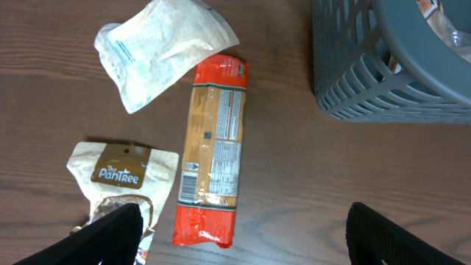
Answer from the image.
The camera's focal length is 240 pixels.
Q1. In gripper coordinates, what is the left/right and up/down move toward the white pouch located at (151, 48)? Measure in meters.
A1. In the gripper's frame, pointing the fingers straight at the white pouch located at (151, 48) calls for a shift of 0.132 m to the left and 0.028 m up.

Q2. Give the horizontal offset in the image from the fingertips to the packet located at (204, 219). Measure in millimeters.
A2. Estimate: 46 mm to the left.

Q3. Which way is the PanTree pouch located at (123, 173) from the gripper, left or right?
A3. My answer: left.

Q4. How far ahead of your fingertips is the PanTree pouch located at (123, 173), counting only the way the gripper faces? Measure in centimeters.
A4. 21.5 cm along the approach axis.

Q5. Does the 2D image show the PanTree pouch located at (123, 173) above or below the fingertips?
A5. The PanTree pouch located at (123, 173) appears above the fingertips in the 2D image.

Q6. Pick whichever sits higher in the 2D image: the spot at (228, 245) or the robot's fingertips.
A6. In the 2D image, the robot's fingertips appear higher than the spot at (228, 245).

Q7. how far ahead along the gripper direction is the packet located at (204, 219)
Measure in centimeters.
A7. 18.1 cm ahead.

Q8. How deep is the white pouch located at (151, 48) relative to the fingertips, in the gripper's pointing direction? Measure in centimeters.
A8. 31.5 cm in the pointing direction.

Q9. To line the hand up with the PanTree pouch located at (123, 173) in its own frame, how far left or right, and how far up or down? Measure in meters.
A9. It's 0.166 m to the left and 0.134 m down.

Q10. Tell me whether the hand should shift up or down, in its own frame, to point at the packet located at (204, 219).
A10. In the gripper's frame, pointing straight at the packet located at (204, 219) requires the gripper to move down.

